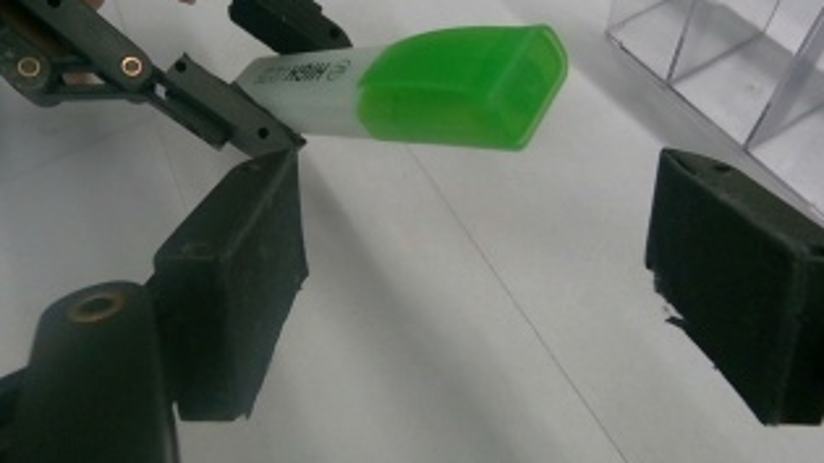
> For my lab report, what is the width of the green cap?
0.024 m
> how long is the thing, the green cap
0.043 m
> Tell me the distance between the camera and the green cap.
0.108 m
